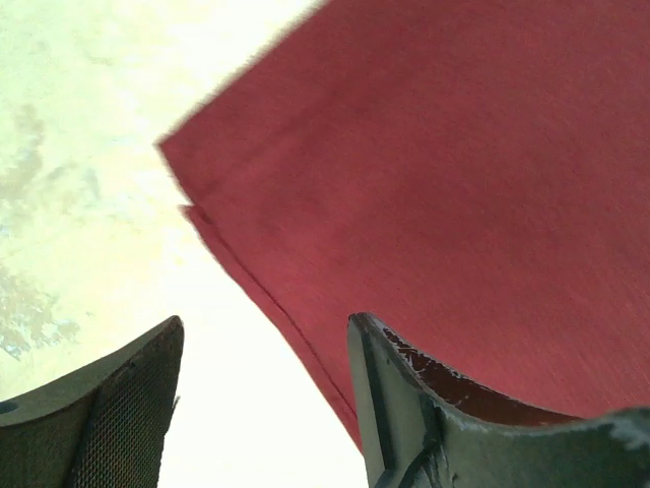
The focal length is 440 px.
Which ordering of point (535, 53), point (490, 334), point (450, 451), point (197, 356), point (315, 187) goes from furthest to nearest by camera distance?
point (197, 356) → point (490, 334) → point (315, 187) → point (535, 53) → point (450, 451)

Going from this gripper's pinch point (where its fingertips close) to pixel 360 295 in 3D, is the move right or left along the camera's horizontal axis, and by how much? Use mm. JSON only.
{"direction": "right", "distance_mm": 36}

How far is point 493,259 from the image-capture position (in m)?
0.21

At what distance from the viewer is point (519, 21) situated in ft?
0.55

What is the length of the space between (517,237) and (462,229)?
0.02m

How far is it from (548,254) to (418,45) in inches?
4.27

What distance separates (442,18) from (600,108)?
2.78 inches

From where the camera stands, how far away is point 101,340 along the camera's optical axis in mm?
270

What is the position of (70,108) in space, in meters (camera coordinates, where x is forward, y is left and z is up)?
(0.208, 0.126, 0.067)

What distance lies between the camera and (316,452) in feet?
0.93

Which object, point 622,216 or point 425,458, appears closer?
point 425,458

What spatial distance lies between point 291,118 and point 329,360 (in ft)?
0.44

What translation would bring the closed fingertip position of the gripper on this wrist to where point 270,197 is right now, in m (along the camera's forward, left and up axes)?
(0.065, 0.009, 0.049)

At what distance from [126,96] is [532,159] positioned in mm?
184

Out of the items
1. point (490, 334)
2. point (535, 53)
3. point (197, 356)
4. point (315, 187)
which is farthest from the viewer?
point (197, 356)

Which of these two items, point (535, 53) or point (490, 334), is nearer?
point (535, 53)

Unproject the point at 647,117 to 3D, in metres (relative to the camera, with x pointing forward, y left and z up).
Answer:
(0.175, -0.123, 0.048)

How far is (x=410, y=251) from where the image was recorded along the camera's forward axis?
213 mm

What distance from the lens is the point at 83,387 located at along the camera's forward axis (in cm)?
7.9

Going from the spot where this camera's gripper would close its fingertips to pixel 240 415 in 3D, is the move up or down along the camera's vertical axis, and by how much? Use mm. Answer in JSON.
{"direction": "down", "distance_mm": 85}

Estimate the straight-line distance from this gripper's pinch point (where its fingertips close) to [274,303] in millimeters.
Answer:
91

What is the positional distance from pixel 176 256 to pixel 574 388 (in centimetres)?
22.1

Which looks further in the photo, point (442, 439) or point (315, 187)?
point (315, 187)

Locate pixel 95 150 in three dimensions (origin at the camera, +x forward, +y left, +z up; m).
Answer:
(0.215, 0.117, 0.048)

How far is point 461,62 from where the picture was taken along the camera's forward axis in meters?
0.18

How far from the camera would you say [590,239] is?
7.76 inches

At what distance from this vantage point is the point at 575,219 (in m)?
0.20
